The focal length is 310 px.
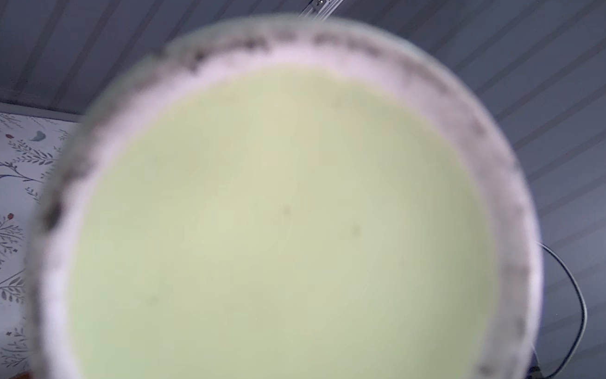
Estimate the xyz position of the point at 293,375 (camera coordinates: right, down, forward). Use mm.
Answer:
(-2, 44, 77)

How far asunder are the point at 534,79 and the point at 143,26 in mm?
662

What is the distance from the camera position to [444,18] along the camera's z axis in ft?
2.055

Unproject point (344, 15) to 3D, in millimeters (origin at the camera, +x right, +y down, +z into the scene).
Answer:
(86, -346, 697)

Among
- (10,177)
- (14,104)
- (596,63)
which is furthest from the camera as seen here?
(596,63)

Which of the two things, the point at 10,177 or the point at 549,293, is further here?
the point at 549,293

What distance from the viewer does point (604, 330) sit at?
55.5 centimetres

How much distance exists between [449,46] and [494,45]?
7.1cm

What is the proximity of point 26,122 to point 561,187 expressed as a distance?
868 mm

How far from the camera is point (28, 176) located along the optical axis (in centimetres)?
40.0

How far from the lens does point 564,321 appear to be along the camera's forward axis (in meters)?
0.571

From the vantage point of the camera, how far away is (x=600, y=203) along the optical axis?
551mm

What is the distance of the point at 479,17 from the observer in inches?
23.87

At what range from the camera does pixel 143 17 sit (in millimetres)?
487

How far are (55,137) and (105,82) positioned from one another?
0.128 m

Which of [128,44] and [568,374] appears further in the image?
[568,374]

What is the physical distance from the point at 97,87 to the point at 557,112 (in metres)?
0.792

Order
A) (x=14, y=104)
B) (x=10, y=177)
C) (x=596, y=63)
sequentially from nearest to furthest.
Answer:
1. (x=10, y=177)
2. (x=14, y=104)
3. (x=596, y=63)

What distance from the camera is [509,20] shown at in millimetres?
590

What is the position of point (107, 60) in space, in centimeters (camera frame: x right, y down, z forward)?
(-32.6, -20.0, 50.6)

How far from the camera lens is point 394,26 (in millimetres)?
659

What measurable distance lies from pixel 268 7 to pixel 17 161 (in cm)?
49.6
